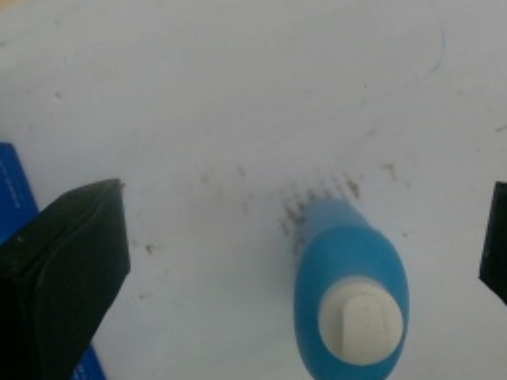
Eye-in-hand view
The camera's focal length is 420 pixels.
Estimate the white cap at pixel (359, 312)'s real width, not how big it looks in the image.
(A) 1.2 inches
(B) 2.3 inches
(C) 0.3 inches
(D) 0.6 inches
(A) 1.2 inches
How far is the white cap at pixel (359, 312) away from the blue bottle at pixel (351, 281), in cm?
1.3 centimetres
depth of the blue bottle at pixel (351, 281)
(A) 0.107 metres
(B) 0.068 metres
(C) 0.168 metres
(C) 0.168 metres
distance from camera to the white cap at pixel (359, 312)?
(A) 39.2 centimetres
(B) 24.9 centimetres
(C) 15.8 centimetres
(C) 15.8 centimetres
